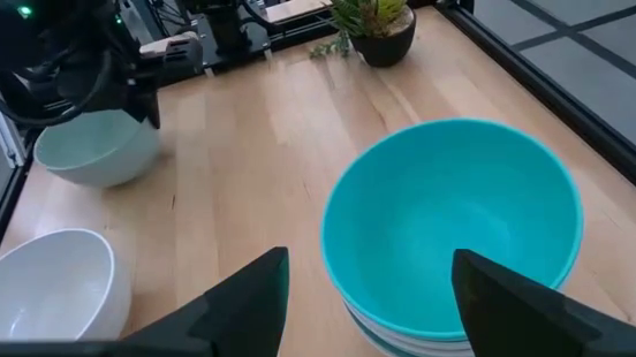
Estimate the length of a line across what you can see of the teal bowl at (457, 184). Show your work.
Physical span ≈ 15.4 cm
Edges: (336, 286), (561, 164)
Span in the image = √((561 - 336)² + (286 - 164)²) = 256 px
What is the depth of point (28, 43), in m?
0.303
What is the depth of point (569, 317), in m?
0.065
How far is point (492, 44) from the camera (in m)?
0.545
